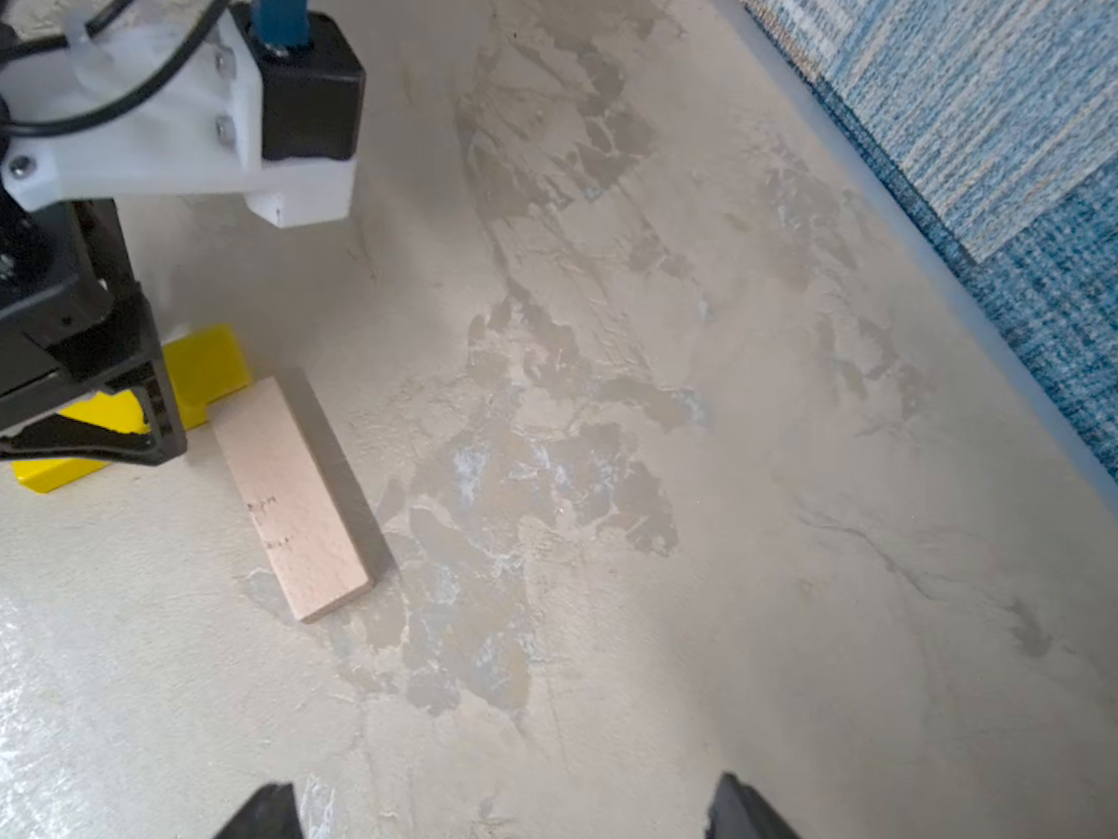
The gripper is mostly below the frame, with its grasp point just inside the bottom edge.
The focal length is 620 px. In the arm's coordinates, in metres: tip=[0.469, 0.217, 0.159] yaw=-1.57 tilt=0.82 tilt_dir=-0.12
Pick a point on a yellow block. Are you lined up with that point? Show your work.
Yellow block: pixel (208, 370)
Going straight down, the gripper lands at: (460, 770)
Offset right in the image ≈ -0.107 m
Offset up in the image ≈ 0.139 m
Image right, in the arm's axes = (cos(yaw), sin(yaw)) = (cos(-1.57), sin(-1.57)) = (0.001, -1.000)
Image up, in the arm's axes = (-sin(yaw), cos(yaw)) = (1.000, 0.001)
Move = offset right × image right + offset up × image up = -0.107 × (0.001, -1.000) + 0.139 × (1.000, 0.001) = (0.139, 0.107) m
Goal = tip + move = (0.469, 0.217) + (0.139, 0.107) = (0.608, 0.324) m
Length of the move = √(0.139² + 0.107²) = 0.175 m
Lined up (within 0.02 m)? 0.175 ≥ 0.02, so no
